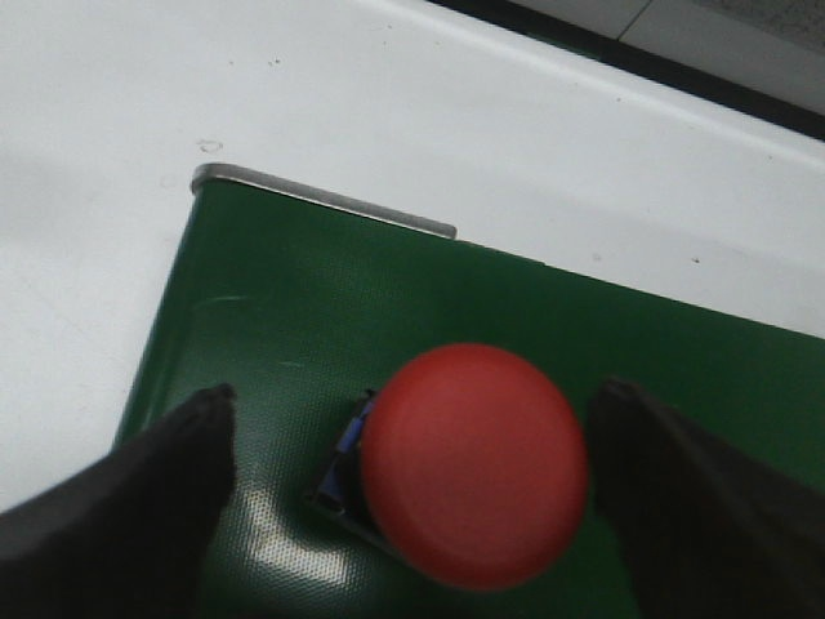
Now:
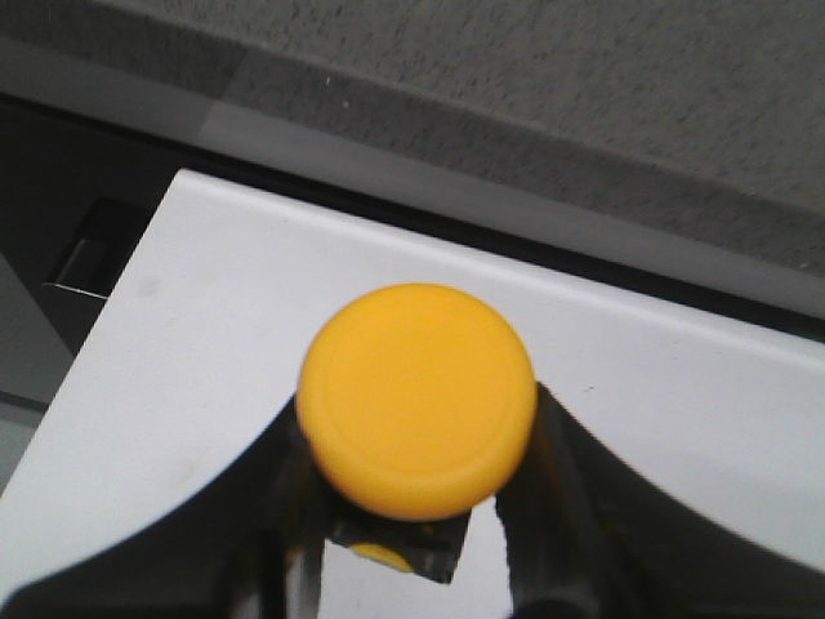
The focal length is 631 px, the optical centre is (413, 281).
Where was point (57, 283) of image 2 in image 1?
out of view
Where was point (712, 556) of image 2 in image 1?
on the gripper
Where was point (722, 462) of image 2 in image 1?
[412, 145]
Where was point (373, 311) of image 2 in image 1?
moved
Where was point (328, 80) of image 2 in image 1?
out of view
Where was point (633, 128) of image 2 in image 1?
out of view
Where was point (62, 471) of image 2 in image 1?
out of view
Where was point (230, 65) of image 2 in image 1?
out of view
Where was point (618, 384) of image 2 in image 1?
[307, 60]
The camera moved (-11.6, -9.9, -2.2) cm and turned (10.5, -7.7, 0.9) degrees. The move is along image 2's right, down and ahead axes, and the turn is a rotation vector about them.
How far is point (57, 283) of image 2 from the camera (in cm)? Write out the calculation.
Match in image 1: out of view, so can't triangulate
Estimated depth ≈ 44.4 cm
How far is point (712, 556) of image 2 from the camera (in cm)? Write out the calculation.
Match in image 1: it moves with the camera, so can't triangulate
Estimated depth ≈ 6.6 cm
